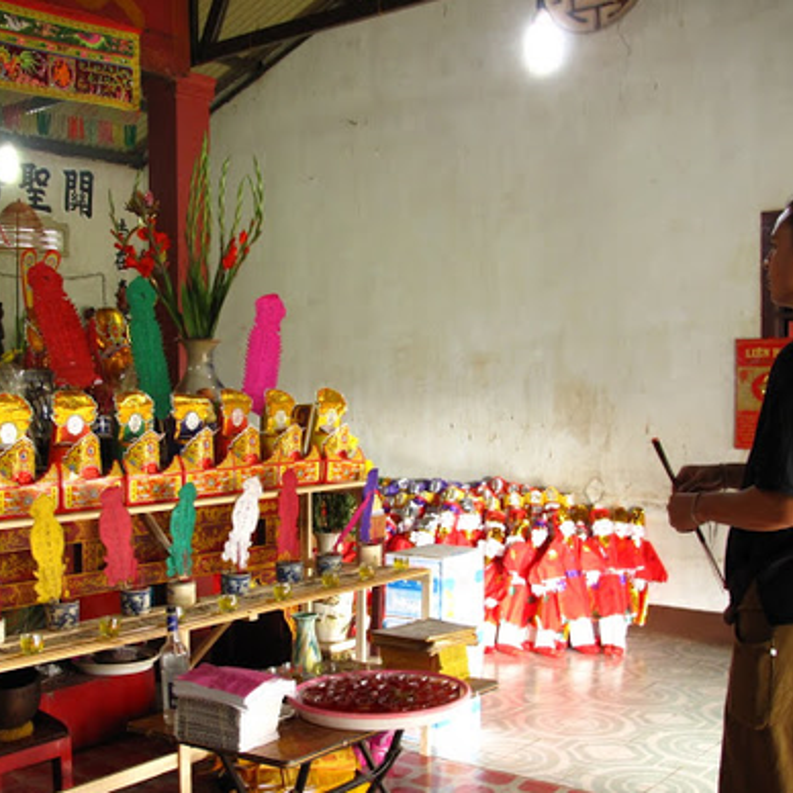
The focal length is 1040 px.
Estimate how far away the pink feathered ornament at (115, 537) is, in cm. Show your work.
Opposite edges: (110, 486), (122, 589)
Physical size ≈ 30.3 cm
Size in pixels = √((122 - 110)² + (589 - 486)²) = 104 px
Depth = focal length × physical size / size in pixels = 1040 × 30.3 / 104 = 303.0 cm
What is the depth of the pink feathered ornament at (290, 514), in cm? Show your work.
Opposite edges: (287, 470), (288, 560)
Physical size ≈ 31.6 cm
Size in pixels = √((288 - 287)² + (560 - 470)²) = 90 px
Depth = focal length × physical size / size in pixels = 1040 × 31.6 / 90 = 365.2 cm
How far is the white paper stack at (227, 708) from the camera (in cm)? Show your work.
Opposite edges: (173, 689), (296, 689)
Physical size ≈ 30.9 cm
Size in pixels = 296 - 173 = 123 px
Depth = focal length × physical size / size in pixels = 1040 × 30.9 / 123 = 261.3 cm
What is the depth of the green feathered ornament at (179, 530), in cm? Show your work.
Opposite edges: (186, 482), (179, 578)
Physical size ≈ 30.2 cm
Size in pixels = √((186 - 179)² + (578 - 482)²) = 96 px
Depth = focal length × physical size / size in pixels = 1040 × 30.2 / 96 = 327.2 cm
